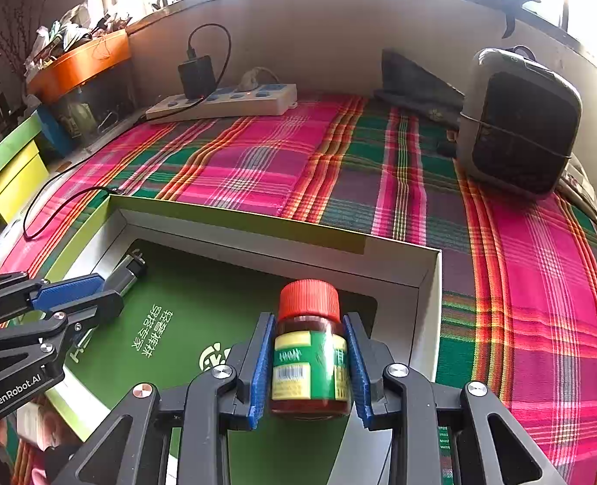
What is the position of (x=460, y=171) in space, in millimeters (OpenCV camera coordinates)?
(161, -73, 226)

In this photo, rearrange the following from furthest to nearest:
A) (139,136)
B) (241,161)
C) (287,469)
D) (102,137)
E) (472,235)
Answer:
(102,137) > (139,136) > (241,161) > (472,235) > (287,469)

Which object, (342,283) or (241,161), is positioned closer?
(342,283)

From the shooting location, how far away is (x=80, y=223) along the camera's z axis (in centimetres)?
22.3

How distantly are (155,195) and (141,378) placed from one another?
0.572 ft

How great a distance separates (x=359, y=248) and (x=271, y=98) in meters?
0.272

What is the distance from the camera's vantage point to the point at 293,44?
338 mm

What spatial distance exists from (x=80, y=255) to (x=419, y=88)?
43.1 cm

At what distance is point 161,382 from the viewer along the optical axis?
118 millimetres

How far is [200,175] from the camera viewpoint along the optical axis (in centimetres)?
24.4

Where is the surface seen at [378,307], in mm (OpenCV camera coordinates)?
(43, 35, 137)

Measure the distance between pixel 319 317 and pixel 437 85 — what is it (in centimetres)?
34.4

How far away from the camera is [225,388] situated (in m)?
0.069

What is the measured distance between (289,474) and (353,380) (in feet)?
0.200

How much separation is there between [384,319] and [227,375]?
90 millimetres

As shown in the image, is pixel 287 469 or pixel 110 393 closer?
pixel 287 469

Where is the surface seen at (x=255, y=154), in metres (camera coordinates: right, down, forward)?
(-0.044, -0.089, 0.257)

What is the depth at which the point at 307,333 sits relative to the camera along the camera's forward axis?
0.093 metres

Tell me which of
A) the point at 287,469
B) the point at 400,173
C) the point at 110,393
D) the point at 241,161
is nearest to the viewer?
the point at 287,469

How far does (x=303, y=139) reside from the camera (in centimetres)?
27.4

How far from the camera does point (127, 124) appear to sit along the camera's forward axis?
435 mm

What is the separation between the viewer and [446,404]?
6.0 centimetres

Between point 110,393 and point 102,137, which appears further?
point 102,137
